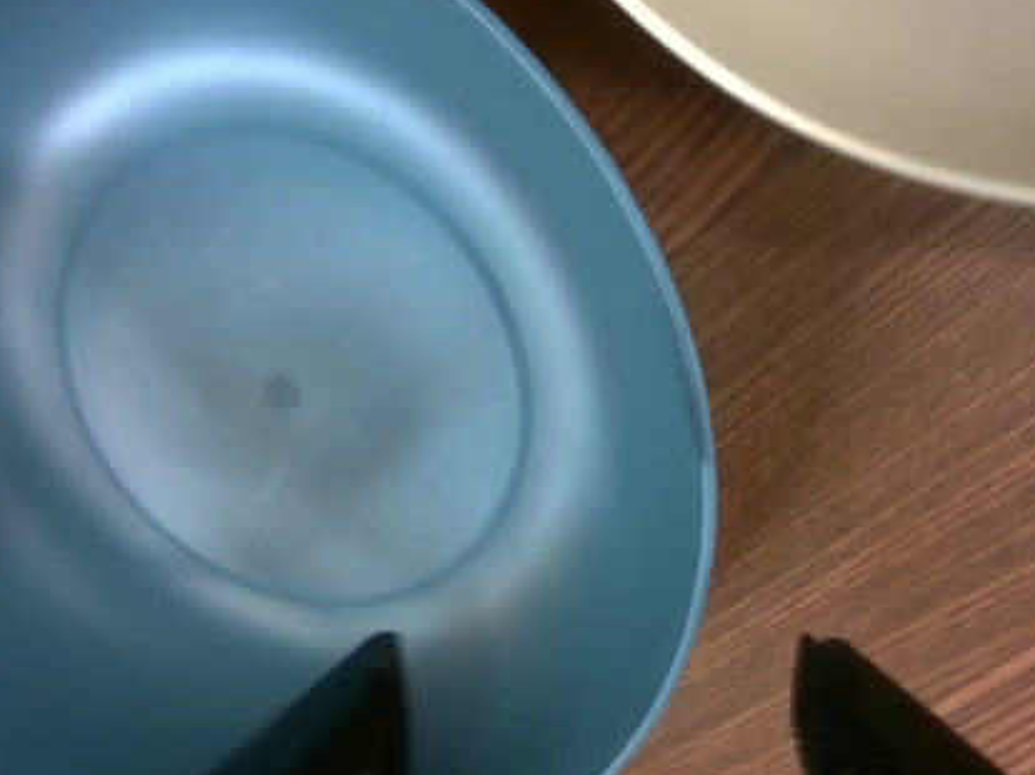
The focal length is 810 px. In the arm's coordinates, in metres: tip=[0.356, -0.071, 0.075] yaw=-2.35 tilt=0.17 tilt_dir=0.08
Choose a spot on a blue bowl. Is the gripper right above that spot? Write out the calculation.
Blue bowl: pixel (93, 373)
Going straight down, the gripper lands at: (676, 416)
Gap right in the image ≈ -0.117 m
Gap up in the image ≈ 0.012 m
Image right, in the arm's axes = (cos(yaw), sin(yaw)) = (cos(-2.35), sin(-2.35)) = (-0.703, -0.711)
Image up, in the arm's axes = (-sin(yaw), cos(yaw)) = (0.711, -0.703)
Move = gap right * image right + gap up * image up = -0.117 * (-0.703, -0.711) + 0.012 * (0.711, -0.703) = (0.091, 0.075) m
Goal = tip + move = (0.356, -0.071) + (0.091, 0.075) = (0.447, 0.004) m
Length of the move = sqrt(0.091^2 + 0.075^2) = 0.118 m
Lined up (within 0.02 m)? 0.118 >= 0.02, so no
